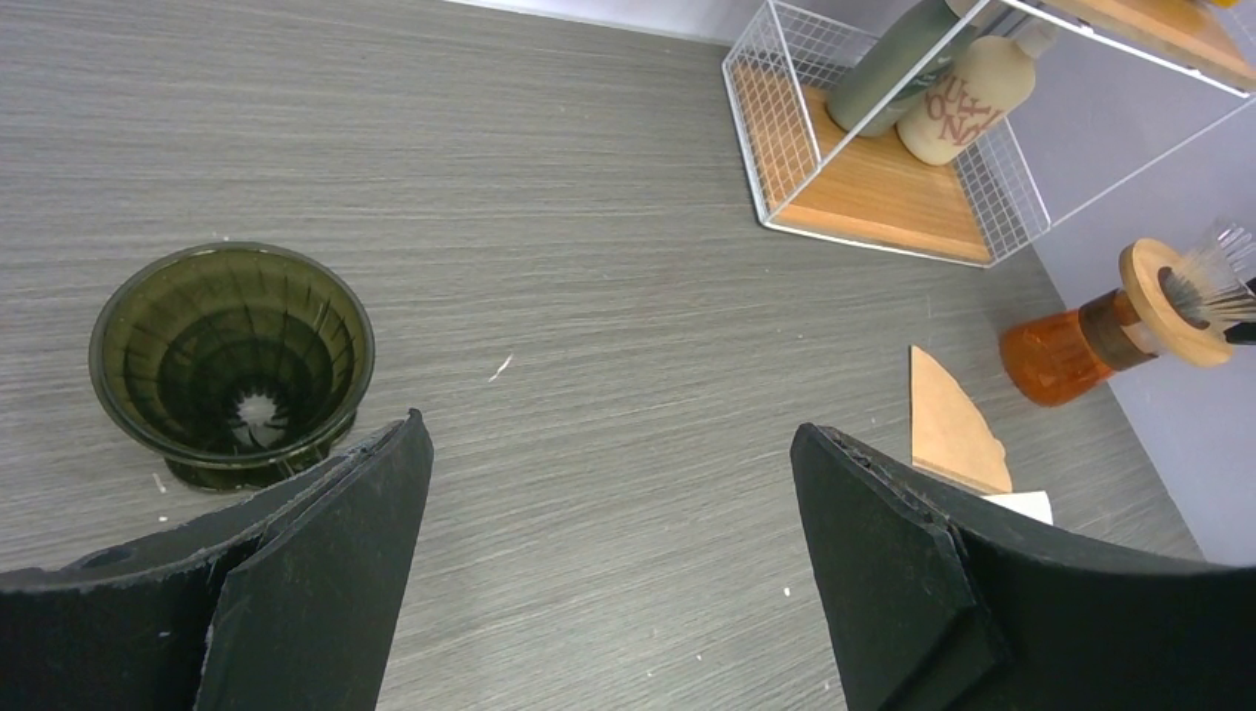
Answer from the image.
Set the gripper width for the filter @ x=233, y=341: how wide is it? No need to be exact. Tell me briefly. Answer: Around 0.11 meters across.
